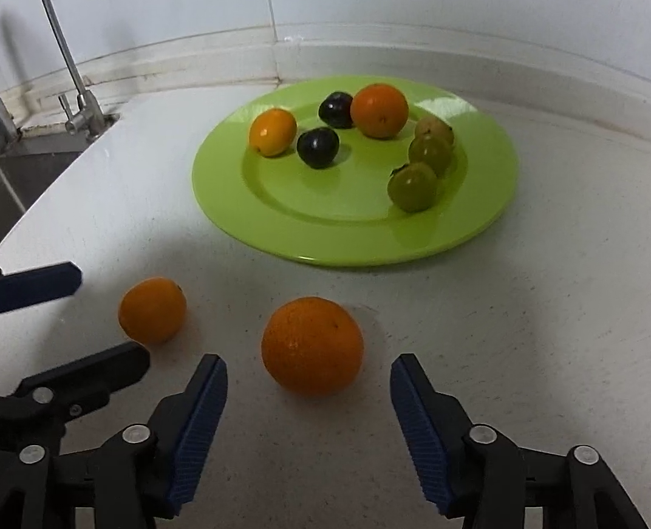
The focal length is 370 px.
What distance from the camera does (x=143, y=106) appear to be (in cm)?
38.1

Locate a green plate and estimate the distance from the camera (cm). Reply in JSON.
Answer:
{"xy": [473, 220], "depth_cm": 18.5}

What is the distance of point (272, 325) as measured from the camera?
0.465ft

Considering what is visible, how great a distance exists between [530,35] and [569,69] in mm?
50

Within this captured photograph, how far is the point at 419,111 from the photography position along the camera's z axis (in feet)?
0.90

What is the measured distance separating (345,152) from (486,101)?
167mm

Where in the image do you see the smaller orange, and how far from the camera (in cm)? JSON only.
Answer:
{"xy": [153, 310], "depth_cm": 15.8}

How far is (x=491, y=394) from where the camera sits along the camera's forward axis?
0.14m

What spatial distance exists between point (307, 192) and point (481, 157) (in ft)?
0.38

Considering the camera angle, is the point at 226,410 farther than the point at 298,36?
No

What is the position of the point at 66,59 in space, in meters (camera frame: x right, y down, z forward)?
(-0.289, -0.231, 0.299)

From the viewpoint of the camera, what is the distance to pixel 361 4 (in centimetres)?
29.1

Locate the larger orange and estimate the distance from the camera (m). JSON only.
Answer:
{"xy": [313, 346], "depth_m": 0.132}

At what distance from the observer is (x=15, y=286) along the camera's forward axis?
0.13 meters

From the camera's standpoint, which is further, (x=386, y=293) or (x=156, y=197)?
(x=156, y=197)

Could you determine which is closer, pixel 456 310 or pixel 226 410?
pixel 226 410

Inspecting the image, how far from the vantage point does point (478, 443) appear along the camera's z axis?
2.84 inches

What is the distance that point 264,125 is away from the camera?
0.24 m

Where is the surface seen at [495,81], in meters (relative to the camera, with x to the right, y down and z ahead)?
(0.163, -0.171, 0.297)

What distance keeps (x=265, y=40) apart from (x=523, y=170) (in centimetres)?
28.7
